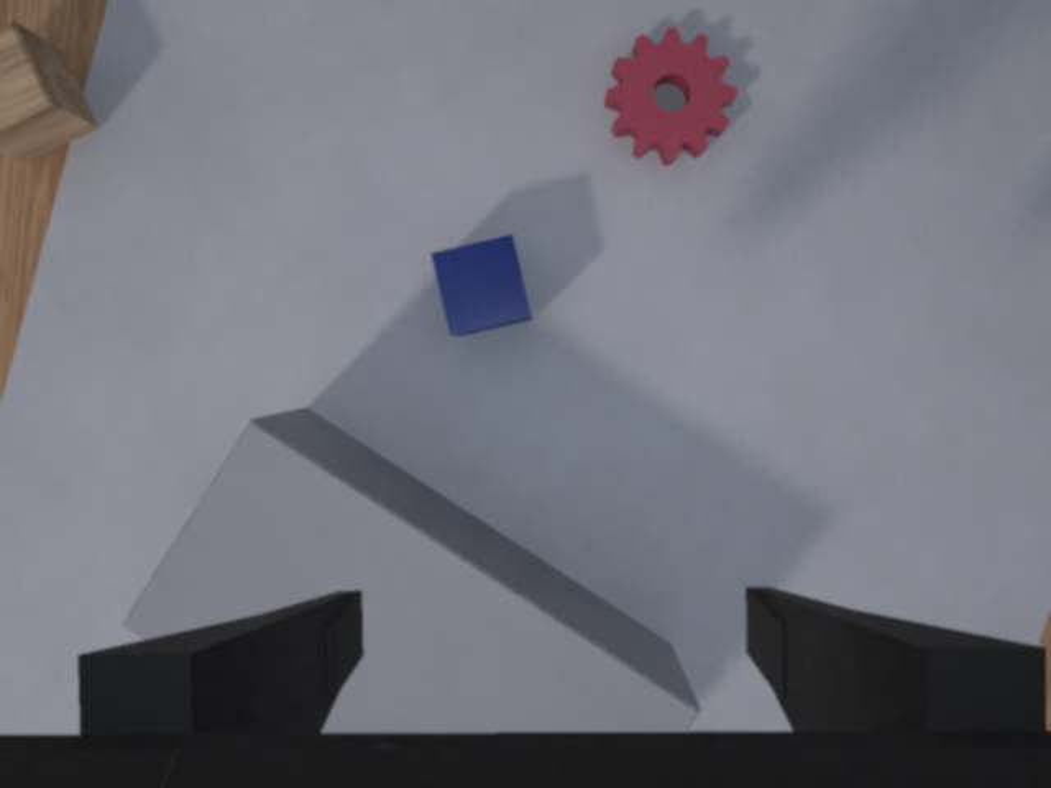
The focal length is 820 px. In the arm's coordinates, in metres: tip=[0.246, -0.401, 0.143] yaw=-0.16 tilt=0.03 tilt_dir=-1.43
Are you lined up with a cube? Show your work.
Cube: at (38, 96)
Where the gripper would land: (549, 519)
Offset right in the picture ≈ -0.149 m
Offset up in the picture ≈ 0.133 m
Picture right, in the arm's axes = (cos(yaw), sin(yaw)) = (cos(-0.16), sin(-0.16)) = (0.987, -0.159)
Picture up, in the arm's axes = (-sin(yaw), cos(yaw)) = (0.159, 0.987)
Move = offset right × picture right + offset up × picture up = -0.149 × (0.987, -0.159) + 0.133 × (0.159, 0.987) = (-0.126, 0.155) m
New position = tip + move = (0.246, -0.401) + (-0.126, 0.155) = (0.120, -0.246) m
Distance to move = √((-0.126)² + 0.155²) = 0.200 m
Lined up (within 0.02 m)? 0.200 ≥ 0.02, so no
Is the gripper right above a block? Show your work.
Block: at (481, 286)
Where the gripper would land: (549, 519)
Offset right in the picture ≈ -0.019 m
Offset up in the picture ≈ 0.075 m
Picture right, in the arm's axes = (cos(yaw), sin(yaw)) = (cos(-0.16), sin(-0.16)) = (0.987, -0.159)
Picture up, in the arm's axes = (-sin(yaw), cos(yaw)) = (0.159, 0.987)
Move = offset right × picture right + offset up × picture up = -0.019 × (0.987, -0.159) + 0.075 × (0.159, 0.987) = (-0.007, 0.077) m
New position = tip + move = (0.246, -0.401) + (-0.007, 0.077) = (0.239, -0.324) m
Distance to move = √((-0.007)² + 0.077²) = 0.077 m
Lined up (within 0.02 m)? 0.077 ≥ 0.02, so no
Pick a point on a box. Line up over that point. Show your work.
Box: at (426, 596)
Where the gripper would land: (549, 519)
Offset right in the picture ≈ -0.034 m
Offset up in the picture ≈ -0.010 m
Picture right, in the arm's axes = (cos(yaw), sin(yaw)) = (cos(-0.16), sin(-0.16)) = (0.987, -0.159)
Picture up, in the arm's axes = (-sin(yaw), cos(yaw)) = (0.159, 0.987)
Move = offset right × picture right + offset up × picture up = -0.034 × (0.987, -0.159) + (-0.010) × (0.159, 0.987) = (-0.035, -0.004) m
New position = tip + move = (0.246, -0.401) + (-0.035, -0.004) = (0.211, -0.405) m
Distance to move = √((-0.035)² + (-0.004)²) = 0.035 m
Lined up before moving (within 0.02 m)? 0.035 ≥ 0.02, so no
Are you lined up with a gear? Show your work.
Gear: at (680, 73)
Where the gripper would land: (549, 519)
Offset right in the picture ≈ 0.043 m
Offset up in the picture ≈ 0.142 m
Picture right, in the arm's axes = (cos(yaw), sin(yaw)) = (cos(-0.16), sin(-0.16)) = (0.987, -0.159)
Picture up, in the arm's axes = (-sin(yaw), cos(yaw)) = (0.159, 0.987)
Move = offset right × picture right + offset up × picture up = 0.043 × (0.987, -0.159) + 0.142 × (0.159, 0.987) = (0.065, 0.133) m
New position = tip + move = (0.246, -0.401) + (0.065, 0.133) = (0.311, -0.268) m
Distance to move = √(0.065² + 0.133²) = 0.148 m
Lined up (within 0.02 m)? 0.148 ≥ 0.02, so no
